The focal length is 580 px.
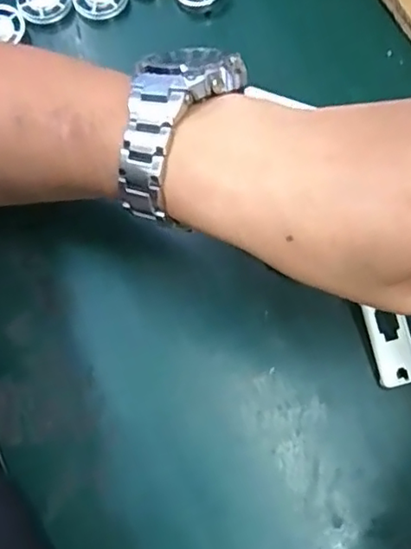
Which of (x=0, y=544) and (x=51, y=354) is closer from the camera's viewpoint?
(x=0, y=544)

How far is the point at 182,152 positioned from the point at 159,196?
20 mm

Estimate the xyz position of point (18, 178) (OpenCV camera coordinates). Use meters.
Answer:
(-0.093, -0.048, 0.303)

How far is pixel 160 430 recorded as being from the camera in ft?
1.16

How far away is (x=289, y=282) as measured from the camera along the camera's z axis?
0.37 meters

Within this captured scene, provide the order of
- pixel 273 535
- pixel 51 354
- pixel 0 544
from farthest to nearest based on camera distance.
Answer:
pixel 51 354 → pixel 273 535 → pixel 0 544

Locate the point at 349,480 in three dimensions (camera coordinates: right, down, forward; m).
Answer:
(0.086, 0.122, 0.336)

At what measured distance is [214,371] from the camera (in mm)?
360

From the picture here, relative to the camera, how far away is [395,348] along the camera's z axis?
341 mm

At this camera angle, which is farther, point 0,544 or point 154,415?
point 154,415

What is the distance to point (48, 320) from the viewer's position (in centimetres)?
37.4

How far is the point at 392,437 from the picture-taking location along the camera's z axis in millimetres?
344

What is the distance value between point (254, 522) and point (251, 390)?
7.6 cm

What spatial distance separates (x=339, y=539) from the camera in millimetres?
326

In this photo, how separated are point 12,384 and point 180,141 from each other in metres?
0.21

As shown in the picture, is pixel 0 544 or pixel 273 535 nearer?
pixel 0 544

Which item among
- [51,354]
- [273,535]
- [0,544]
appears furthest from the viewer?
[51,354]

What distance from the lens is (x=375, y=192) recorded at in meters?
0.19

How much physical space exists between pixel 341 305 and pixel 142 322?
12.6cm

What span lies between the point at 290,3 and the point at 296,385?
0.28 m

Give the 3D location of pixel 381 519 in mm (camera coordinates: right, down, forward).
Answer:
(102, 142, 327)

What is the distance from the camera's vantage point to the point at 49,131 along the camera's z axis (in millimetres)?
268
